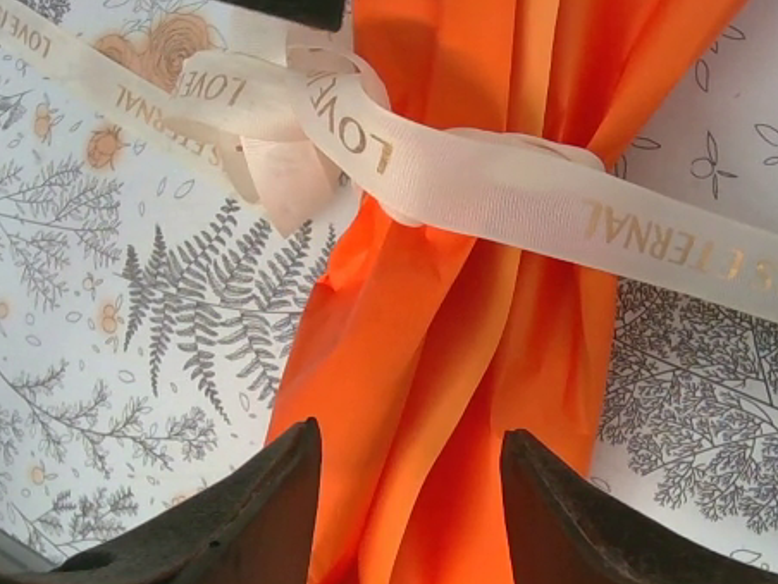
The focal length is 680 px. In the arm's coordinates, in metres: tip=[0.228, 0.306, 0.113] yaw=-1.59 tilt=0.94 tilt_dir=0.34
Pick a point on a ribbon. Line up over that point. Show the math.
Ribbon: at (517, 188)
Spot straight below the gripper: (489, 420)
Error right in the image ~ 0.014 m
Error up in the image ~ 0.061 m
Image right, in the arm's axes = (cos(yaw), sin(yaw)) = (cos(-1.59), sin(-1.59)) = (-0.019, -1.000)
Image up, in the arm's axes = (-sin(yaw), cos(yaw)) = (1.000, -0.019)
Move = error right * image right + error up * image up = 0.014 * (-0.019, -1.000) + 0.061 * (1.000, -0.019) = (0.061, -0.015) m
New position = tip + move = (0.228, 0.306) + (0.061, -0.015) = (0.289, 0.291) m
Distance to move = sqrt(0.061**2 + (-0.015)**2) = 0.063 m
Lined up before the move (within 0.02 m)? 0.063 >= 0.02, so no
